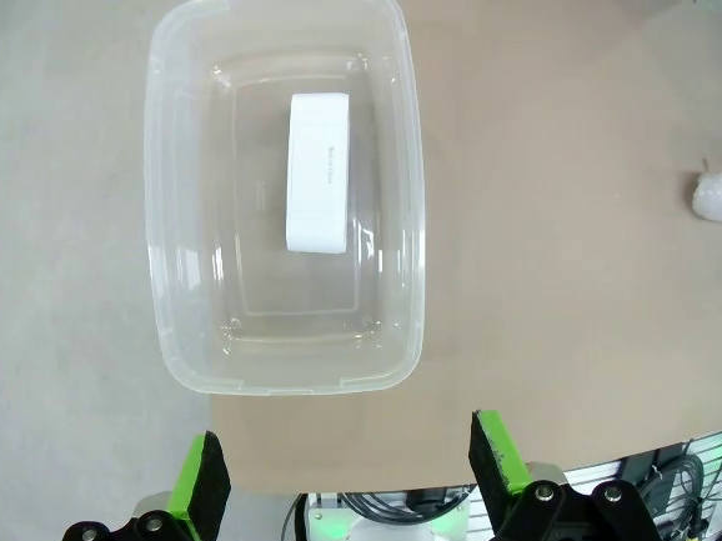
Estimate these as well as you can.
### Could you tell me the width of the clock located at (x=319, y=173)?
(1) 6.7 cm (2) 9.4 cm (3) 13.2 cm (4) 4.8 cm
4

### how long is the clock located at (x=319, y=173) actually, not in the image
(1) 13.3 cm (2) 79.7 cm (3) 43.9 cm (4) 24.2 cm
1

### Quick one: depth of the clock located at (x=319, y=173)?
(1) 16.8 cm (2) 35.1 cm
2

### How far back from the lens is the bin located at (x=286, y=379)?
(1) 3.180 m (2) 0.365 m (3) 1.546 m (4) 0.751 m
2

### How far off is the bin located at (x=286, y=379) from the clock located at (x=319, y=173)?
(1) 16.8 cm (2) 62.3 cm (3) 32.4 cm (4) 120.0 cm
1

